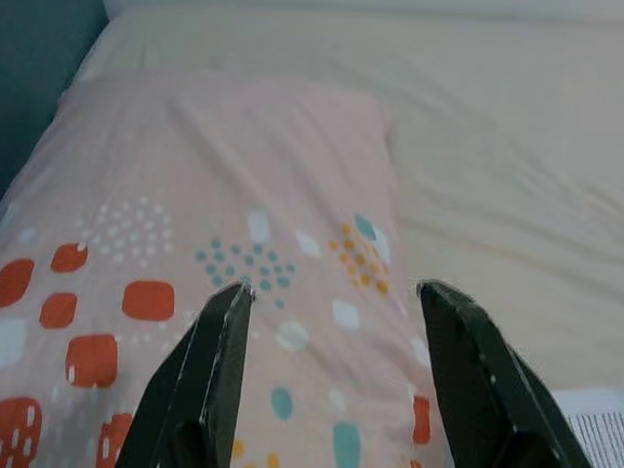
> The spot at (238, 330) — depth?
Somewhere near 9.7 centimetres.
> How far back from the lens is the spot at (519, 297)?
Close to 43.4 centimetres.
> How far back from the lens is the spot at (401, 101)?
That's 63.6 centimetres.
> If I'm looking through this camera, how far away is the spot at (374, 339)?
Close to 28.3 centimetres.
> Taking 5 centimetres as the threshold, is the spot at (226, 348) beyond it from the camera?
yes
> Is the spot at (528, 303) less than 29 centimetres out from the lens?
no
